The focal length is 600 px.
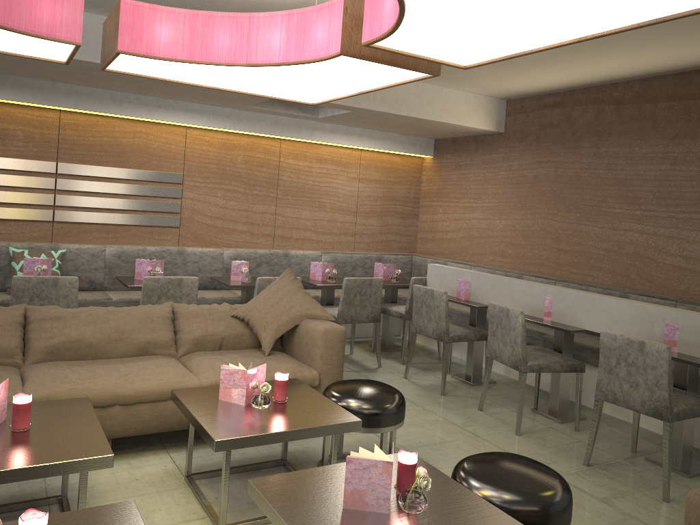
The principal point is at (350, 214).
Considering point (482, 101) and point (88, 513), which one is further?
point (482, 101)

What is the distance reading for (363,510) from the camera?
1.84 m

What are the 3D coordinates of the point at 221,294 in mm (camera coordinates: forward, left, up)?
(5445, 1155, -721)

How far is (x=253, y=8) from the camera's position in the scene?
12.1 ft

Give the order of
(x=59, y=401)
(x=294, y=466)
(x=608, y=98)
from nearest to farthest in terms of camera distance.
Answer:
(x=59, y=401) → (x=294, y=466) → (x=608, y=98)

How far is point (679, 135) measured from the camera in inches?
175

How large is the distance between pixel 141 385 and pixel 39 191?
281 centimetres

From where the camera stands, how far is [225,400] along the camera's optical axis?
2739mm

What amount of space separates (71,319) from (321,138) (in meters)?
3.43

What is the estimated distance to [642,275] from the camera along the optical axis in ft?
15.2

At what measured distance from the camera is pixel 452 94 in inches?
222

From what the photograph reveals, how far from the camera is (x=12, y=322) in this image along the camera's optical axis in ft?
10.4

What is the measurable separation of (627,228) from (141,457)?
383 cm

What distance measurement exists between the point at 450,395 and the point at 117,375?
2.43 meters

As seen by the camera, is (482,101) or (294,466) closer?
(294,466)

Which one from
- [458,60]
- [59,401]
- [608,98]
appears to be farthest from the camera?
[608,98]

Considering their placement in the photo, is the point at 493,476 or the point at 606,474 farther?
the point at 606,474

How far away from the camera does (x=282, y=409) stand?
8.79 ft

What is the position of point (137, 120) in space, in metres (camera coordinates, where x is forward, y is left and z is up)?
(5.45, 1.91, 0.85)

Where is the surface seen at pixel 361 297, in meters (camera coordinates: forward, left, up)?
(4.97, -0.09, -0.67)

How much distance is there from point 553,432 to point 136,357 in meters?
2.59

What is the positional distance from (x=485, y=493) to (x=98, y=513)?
47.5 inches

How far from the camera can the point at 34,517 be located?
1478 millimetres
